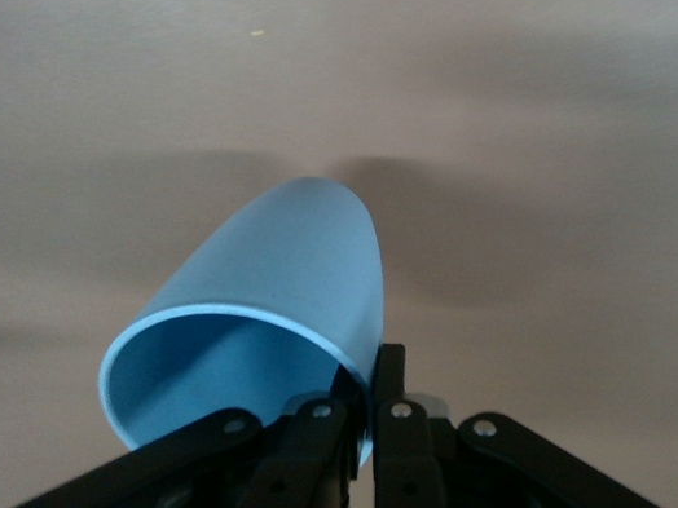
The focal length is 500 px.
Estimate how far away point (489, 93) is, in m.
0.274
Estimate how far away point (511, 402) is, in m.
0.342
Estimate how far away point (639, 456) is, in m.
0.362
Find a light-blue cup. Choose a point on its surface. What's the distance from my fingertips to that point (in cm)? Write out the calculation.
Where the fingertips would meet: at (373, 392), depth ≈ 16.4 cm
Light-blue cup: at (276, 301), depth ≈ 12.4 cm
Ahead = object depth - fingertip depth = 12.4 - 16.4 = -4.0 cm
Right of the fingertips ≈ -2.1 cm
Down from the fingertips ≈ -3.8 cm
Distance = sqrt(ahead^2 + right^2 + down^2) = sqrt((-4.0)^2 + (-2.1)^2 + (-3.8)^2) = 5.9 cm
